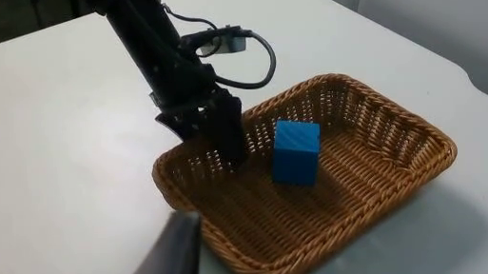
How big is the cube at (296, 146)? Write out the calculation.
True size ~ 7.1 cm
Edges: (294, 183), (299, 121)
Size in pixels = sqrt((299 - 294)**2 + (183 - 121)**2) = 62 px
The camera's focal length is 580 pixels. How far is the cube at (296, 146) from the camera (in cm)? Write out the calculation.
Distance = focal length * true size / size in pixels = 580 * 7.1 / 62 = 66.4 cm
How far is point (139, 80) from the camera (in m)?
0.83
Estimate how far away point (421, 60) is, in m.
0.88
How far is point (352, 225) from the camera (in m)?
0.54
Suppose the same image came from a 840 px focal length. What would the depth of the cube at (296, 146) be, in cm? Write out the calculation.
Distance = focal length * true size / size in pixels = 840 * 7.1 / 62 = 96.2 cm
